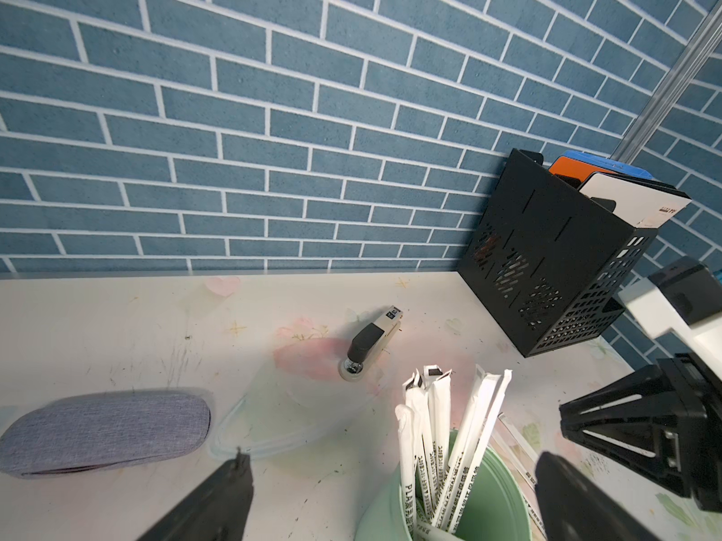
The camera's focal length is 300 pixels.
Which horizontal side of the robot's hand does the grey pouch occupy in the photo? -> left
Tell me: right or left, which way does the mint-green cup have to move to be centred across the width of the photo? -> left
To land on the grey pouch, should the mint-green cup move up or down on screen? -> up
